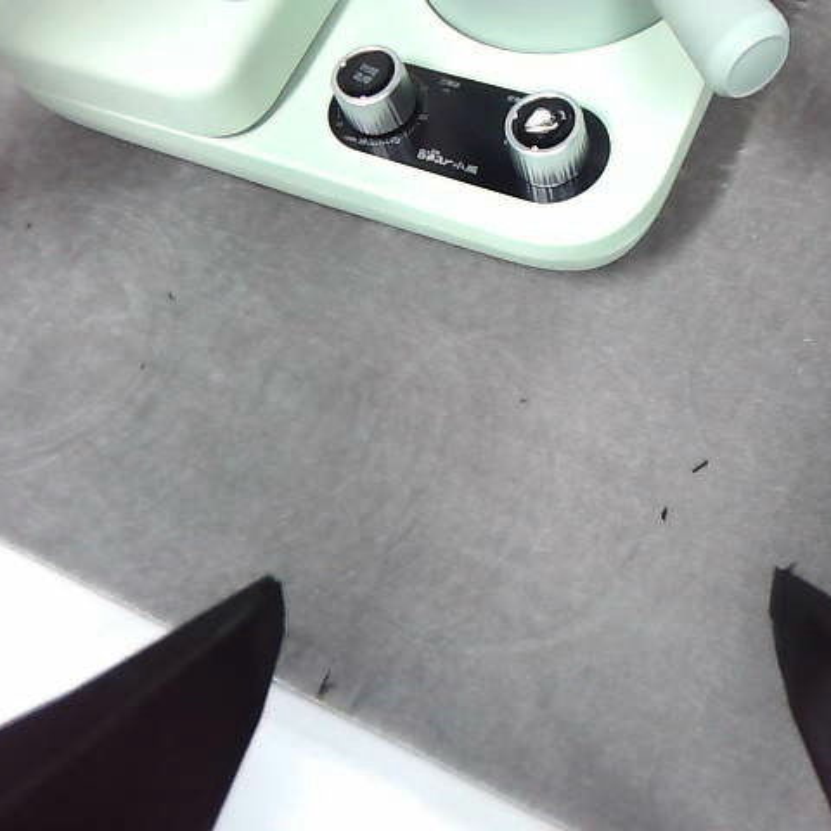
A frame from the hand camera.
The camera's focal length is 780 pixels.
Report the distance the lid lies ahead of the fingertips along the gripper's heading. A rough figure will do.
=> 27 cm
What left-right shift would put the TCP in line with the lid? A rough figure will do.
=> 14 cm to the left
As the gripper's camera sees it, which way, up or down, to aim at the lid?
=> up
